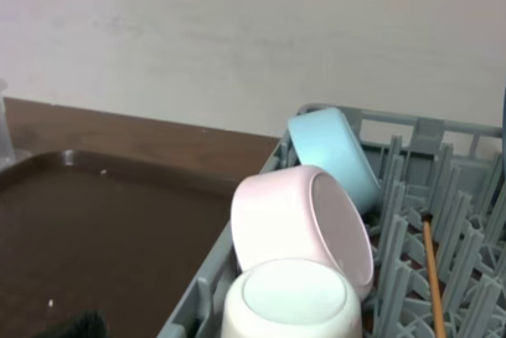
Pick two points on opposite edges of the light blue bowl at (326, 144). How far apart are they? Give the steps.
True size ~ 9.7 cm
Edges: (311, 113), (360, 212)
Size in the image = sqrt((360 - 311)**2 + (212 - 113)**2) = 110 px
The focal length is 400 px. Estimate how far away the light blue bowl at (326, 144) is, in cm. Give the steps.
Depth = focal length * true size / size in the image = 400 * 9.7 / 110 = 35.3 cm
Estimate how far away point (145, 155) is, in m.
0.544
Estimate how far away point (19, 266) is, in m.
0.343
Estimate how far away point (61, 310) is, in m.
0.306
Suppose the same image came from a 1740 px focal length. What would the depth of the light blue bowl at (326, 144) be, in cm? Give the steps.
Depth = focal length * true size / size in the image = 1740 * 9.7 / 110 = 153.4 cm
